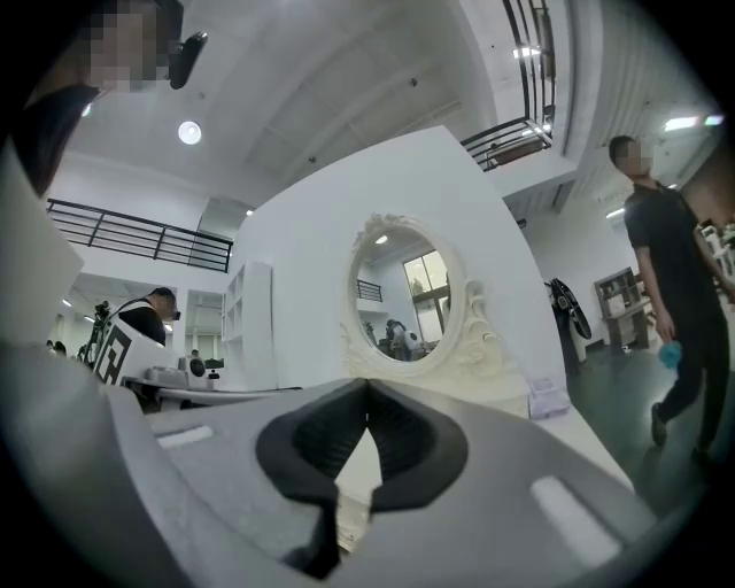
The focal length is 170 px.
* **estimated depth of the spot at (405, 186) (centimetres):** 76.0
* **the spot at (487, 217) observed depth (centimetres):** 53.5
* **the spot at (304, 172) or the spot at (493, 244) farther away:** spot at (304, 172)
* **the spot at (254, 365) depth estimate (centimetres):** 112.0
